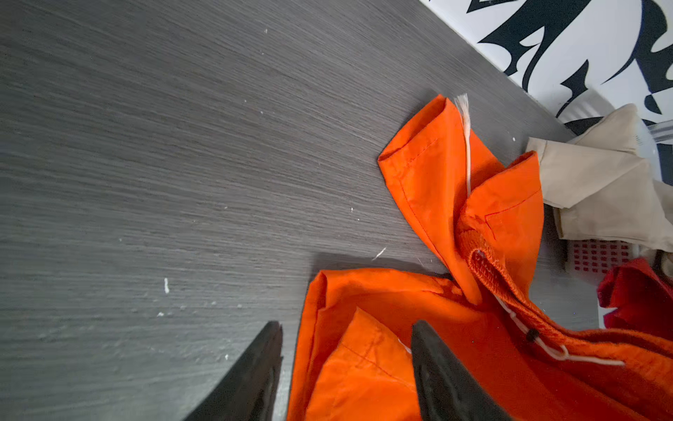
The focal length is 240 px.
Query: State the up/down offset of the white drawstring at (552, 353) from the gripper's pointing line in the gripper's frame.
A: down by 6 in
B: up by 6 in
Result: A: down by 6 in
Query: Tell me the sideways offset of the orange cloth at (459, 227) relative to the end effector.
A: left by 6 in
B: right by 6 in
Result: B: right by 6 in
Query: Looking at the gripper, is the white drawstring at (552, 353) off to its left or its right?
A: left
B: right
Result: B: right
Query: If the end effector travels 8.7 in straight along where it's pointed, does it stop short of the white drawstring at (552, 353)?
A: Yes
B: No
Result: B: No
